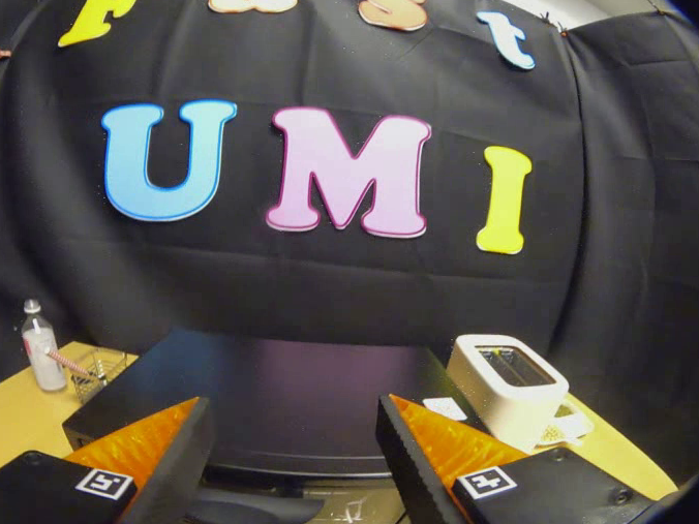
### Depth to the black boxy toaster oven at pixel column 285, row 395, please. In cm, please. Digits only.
26.1

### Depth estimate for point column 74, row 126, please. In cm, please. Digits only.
56.0

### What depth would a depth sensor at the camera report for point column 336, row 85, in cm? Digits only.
69.0

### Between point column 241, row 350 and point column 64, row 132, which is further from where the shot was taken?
point column 64, row 132

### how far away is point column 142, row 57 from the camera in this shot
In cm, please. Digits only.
57.1

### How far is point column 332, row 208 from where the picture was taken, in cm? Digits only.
72.4

